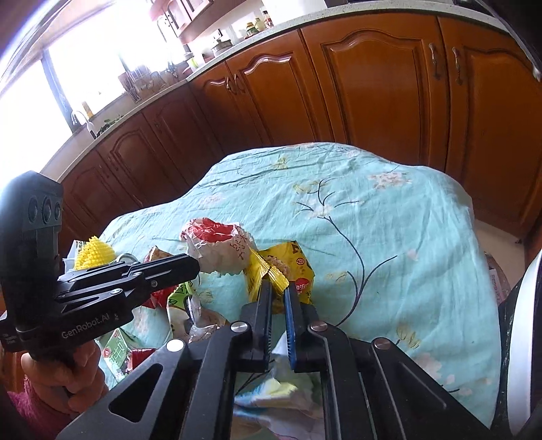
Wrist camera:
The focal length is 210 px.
Seen from the camera, the yellow snack packet seen at column 291, row 267 lies at a depth of 0.138 metres.
The spot at column 386, row 357 is at a depth of 0.055 metres.
The distance from the camera to the spot at column 363, row 299 is 0.144 metres.
